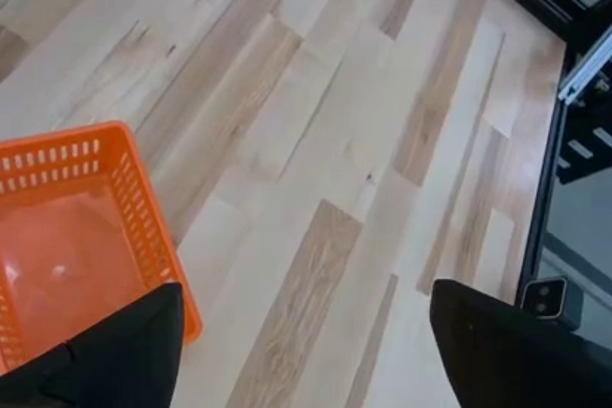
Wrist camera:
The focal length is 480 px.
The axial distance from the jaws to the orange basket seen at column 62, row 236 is 0.23 m.
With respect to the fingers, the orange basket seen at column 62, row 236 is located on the left.
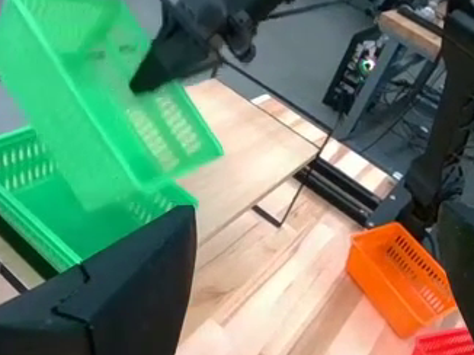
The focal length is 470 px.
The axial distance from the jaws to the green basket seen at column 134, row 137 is 0.26 m.
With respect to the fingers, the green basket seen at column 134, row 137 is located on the left.
